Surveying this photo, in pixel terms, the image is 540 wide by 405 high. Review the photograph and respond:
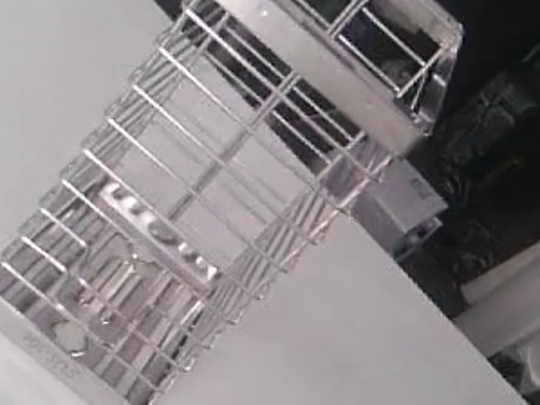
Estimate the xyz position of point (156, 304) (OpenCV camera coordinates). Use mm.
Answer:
(-64, 58, 496)

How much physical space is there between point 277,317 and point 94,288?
0.149 metres

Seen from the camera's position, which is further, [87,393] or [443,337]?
[443,337]

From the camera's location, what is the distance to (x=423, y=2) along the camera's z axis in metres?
0.437

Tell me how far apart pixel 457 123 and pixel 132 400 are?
3.499m

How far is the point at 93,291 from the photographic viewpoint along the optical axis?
18.11 inches

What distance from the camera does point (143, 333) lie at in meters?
0.470

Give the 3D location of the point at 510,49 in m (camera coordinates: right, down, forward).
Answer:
(0.901, -0.572, 3.442)

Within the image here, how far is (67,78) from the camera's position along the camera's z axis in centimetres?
62.2

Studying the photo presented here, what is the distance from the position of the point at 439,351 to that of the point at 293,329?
16.6 cm

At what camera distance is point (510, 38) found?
11.184 feet

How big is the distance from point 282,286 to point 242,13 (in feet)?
1.064

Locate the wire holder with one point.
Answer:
(228, 174)

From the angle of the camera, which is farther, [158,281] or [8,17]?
[8,17]

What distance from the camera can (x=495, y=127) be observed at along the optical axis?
12.194 ft

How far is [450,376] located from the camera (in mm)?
674

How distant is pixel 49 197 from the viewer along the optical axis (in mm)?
379
